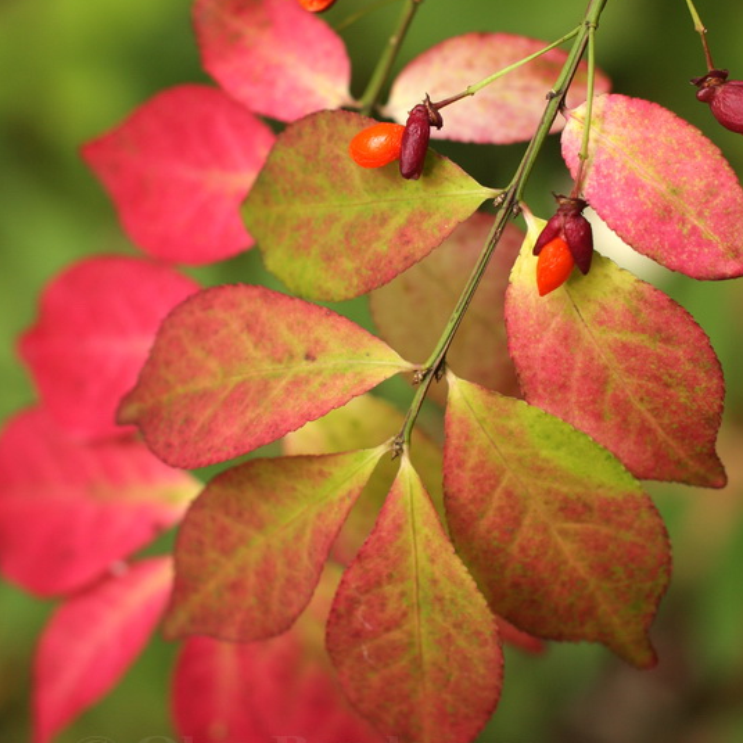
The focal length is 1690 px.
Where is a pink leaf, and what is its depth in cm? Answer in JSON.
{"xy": [247, 373], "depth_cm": 18.6}
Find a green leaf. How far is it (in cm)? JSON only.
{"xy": [551, 526], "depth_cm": 17.8}
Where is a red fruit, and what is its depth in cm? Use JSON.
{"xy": [740, 104], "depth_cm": 18.1}
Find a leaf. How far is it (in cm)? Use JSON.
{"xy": [416, 638], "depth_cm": 17.8}
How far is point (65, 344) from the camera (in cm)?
24.0
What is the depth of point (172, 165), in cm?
22.7
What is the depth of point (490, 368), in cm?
20.5
